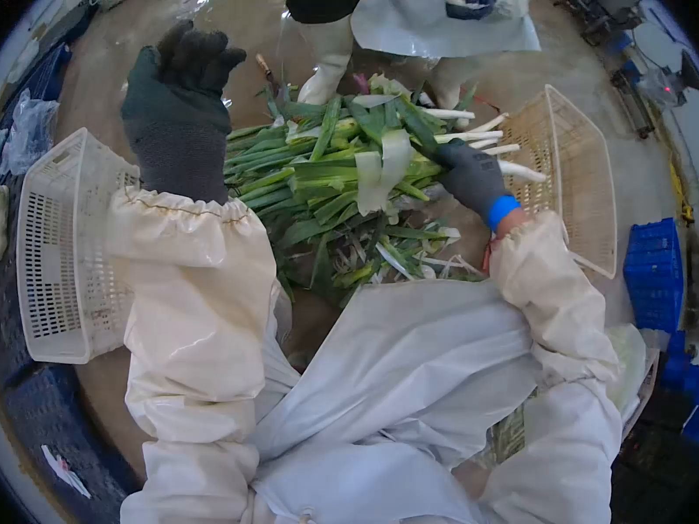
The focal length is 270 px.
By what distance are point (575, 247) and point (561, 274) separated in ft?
2.844

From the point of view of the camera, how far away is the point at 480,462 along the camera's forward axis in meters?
0.556

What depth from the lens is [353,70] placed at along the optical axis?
78.9cm

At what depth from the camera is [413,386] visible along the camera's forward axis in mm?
339

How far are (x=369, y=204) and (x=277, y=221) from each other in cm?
19.8

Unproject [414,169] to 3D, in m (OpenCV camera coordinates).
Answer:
(0.100, -0.143, 0.387)

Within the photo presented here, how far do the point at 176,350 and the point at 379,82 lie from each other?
64.8cm

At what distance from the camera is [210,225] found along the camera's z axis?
13.5 cm

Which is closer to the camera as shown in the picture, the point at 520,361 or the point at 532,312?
the point at 532,312

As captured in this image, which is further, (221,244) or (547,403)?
(547,403)

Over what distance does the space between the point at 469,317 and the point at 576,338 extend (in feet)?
0.593

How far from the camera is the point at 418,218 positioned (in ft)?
2.508

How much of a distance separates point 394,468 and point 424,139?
570 mm

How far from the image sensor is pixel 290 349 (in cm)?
69.9

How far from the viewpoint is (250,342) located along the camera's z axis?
21.1cm

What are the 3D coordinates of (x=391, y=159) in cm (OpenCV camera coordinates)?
(5.9, -14.4, 35.4)

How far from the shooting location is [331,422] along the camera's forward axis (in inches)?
12.81

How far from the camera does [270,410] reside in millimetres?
304

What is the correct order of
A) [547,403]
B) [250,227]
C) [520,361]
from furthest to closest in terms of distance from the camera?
[520,361]
[547,403]
[250,227]

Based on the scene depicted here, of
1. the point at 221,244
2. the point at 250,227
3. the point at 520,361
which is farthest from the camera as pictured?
the point at 520,361

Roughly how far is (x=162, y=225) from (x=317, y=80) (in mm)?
801

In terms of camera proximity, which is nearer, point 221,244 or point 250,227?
point 221,244

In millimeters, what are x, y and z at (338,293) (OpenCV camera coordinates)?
(-29, 88, 740)
